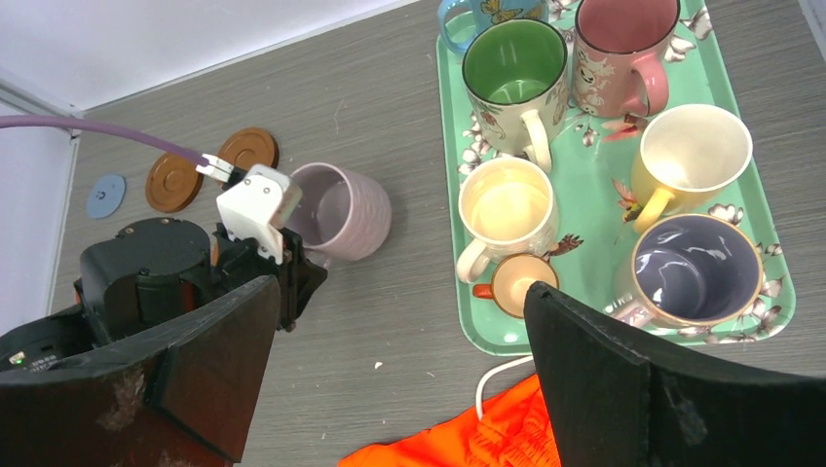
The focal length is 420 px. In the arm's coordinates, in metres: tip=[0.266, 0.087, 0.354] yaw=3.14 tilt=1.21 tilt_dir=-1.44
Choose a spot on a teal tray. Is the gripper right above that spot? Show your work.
Teal tray: pixel (595, 186)
Where the gripper would land: (506, 347)
Offset right in the image ≈ 0.111 m
Offset up in the image ≈ 0.171 m
Image right, in the arm's axes = (cos(yaw), sin(yaw)) = (cos(3.14), sin(3.14)) = (-1.000, 0.002)
Image up, in the arm's axes = (-sin(yaw), cos(yaw)) = (-0.002, -1.000)
Move = offset right × image right + offset up × image up = 0.111 × (-1.000, 0.002) + 0.171 × (-0.002, -1.000) = (-0.111, -0.171) m
Target = tip + move = (0.266, 0.087) + (-0.111, -0.171) = (0.155, -0.084) m
Distance to move = √((-0.111)² + (-0.171)²) = 0.204 m
Lined up (within 0.02 m)? 0.204 ≥ 0.02, so no
